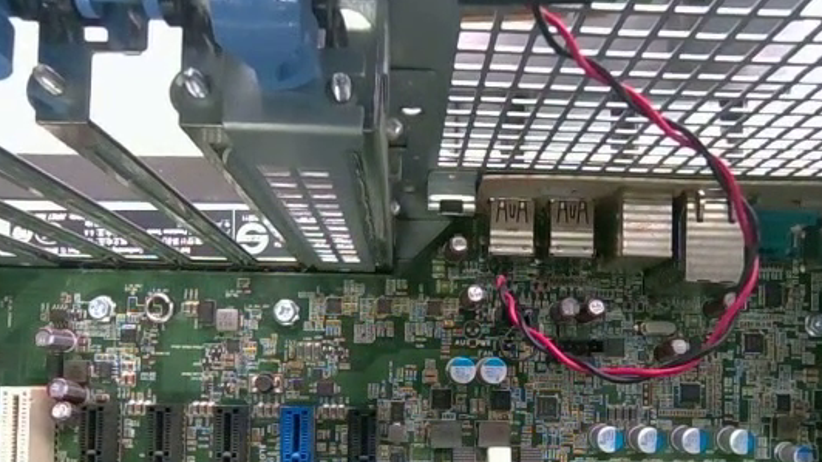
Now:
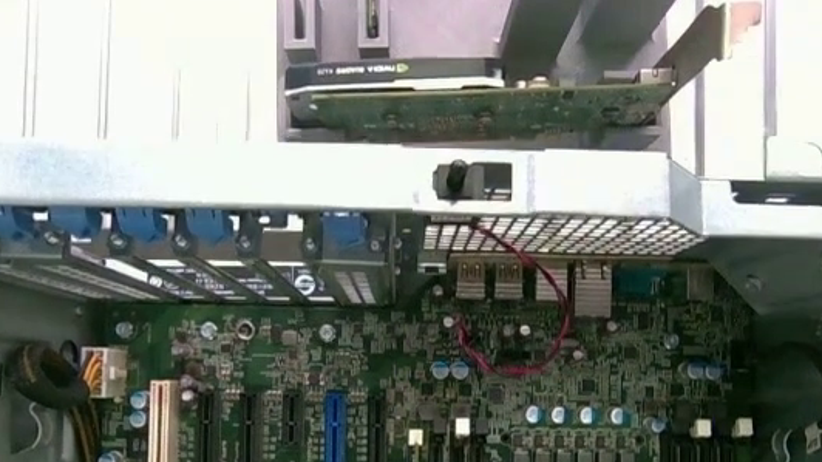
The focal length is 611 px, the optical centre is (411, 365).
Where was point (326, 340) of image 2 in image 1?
[285, 323]
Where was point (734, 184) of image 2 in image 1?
out of view
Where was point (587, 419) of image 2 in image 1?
[694, 446]
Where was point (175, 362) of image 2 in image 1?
[49, 357]
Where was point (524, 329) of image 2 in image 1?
[595, 306]
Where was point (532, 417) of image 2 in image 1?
[606, 444]
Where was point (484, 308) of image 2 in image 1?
[529, 274]
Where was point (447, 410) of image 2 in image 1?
[472, 432]
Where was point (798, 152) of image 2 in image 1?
out of view
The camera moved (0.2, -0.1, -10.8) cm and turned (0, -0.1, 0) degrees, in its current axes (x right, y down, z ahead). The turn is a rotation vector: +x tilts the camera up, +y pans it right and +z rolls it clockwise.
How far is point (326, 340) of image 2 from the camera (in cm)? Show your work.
Same point in image 1: (285, 323)
Lens distortion: small
Corrected for the turn = (285, 323) rotated by (0, 0.1, 0) degrees = (286, 323)
Disparity in x = 286 − 326 = -40 px
Pixels from centre = 286 − 411 = -125 px
Depth = (focal length × move right − pixels from centre × move ahead) / disparity = (611 × 0.2 − (-125) × (-10.8)) / (-40) = (122.2 − 1350) / (-40) = -1227.8 / (-40) = 30.7 cm
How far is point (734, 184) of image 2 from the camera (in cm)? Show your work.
Same point in image 1: out of view, so can't triangulate
Estimated depth ≈ 17.2 cm
